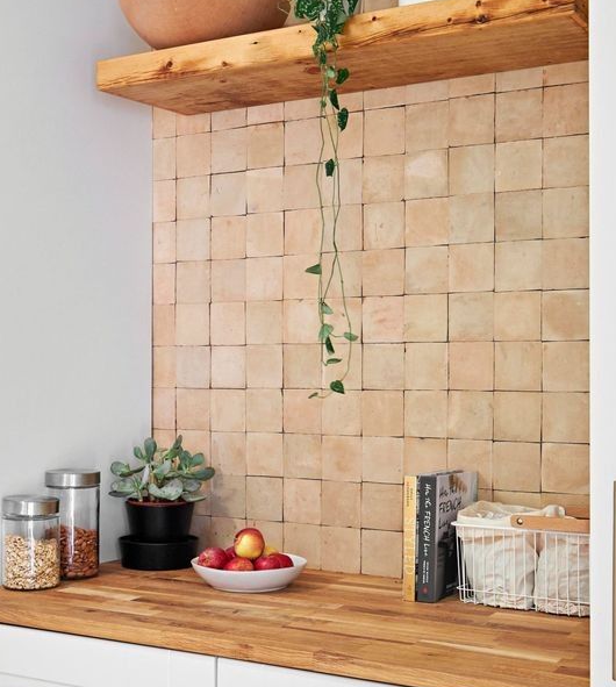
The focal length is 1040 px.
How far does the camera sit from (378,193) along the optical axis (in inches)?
88.1

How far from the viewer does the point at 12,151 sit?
216 cm

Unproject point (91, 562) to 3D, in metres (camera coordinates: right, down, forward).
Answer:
(-0.45, 0.46, 2.18)

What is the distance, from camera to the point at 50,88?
2260 mm

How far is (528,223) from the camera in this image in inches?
81.8

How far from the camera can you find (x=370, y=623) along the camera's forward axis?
5.83 feet

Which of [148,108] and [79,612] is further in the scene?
[148,108]

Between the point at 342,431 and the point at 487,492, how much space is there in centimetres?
35

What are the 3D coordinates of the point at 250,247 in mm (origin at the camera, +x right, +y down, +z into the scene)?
(-132, -222, 2412)

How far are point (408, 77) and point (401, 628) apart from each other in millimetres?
1105

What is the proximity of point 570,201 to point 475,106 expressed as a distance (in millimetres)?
285

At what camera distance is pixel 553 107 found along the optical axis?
6.76 ft

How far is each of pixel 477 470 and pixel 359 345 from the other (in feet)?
1.22

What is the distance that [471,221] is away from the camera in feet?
7.01

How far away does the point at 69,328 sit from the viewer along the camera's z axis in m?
2.30

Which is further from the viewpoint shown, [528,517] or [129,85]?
[129,85]

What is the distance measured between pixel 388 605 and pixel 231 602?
294 millimetres

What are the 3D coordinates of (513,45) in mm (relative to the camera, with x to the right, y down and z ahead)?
(379, -549, 1945)

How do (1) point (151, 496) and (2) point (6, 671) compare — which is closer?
(2) point (6, 671)

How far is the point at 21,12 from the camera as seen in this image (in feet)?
7.17

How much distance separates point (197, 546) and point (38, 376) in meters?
0.54
